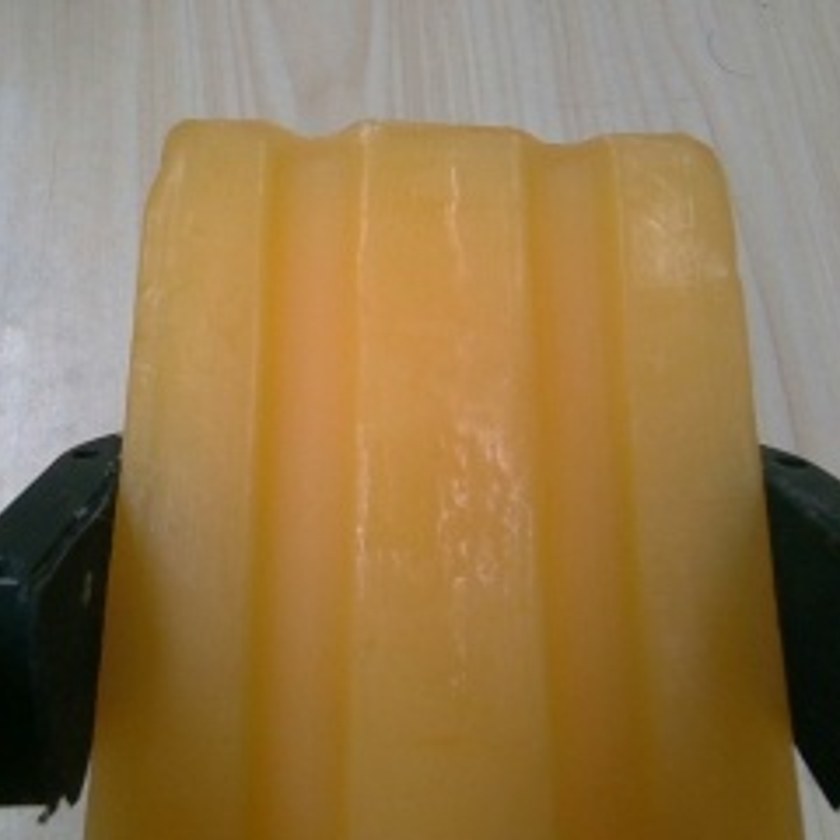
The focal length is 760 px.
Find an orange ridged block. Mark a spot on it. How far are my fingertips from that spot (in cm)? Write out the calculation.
Where the fingertips would meet: pixel (408, 463), depth ≈ 11.2 cm
Orange ridged block: pixel (439, 645), depth ≈ 7.3 cm
Ahead = object depth - fingertip depth = 7.3 - 11.2 = -3.9 cm
Right of the fingertips ≈ 0.0 cm
Down from the fingertips ≈ 1.5 cm
Distance = √(ahead² + right² + down²) = √((-3.9)² + 0.0² + 1.5²) = 4.2 cm
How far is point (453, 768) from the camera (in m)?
0.07
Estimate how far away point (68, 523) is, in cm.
7.1
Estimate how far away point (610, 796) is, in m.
0.07
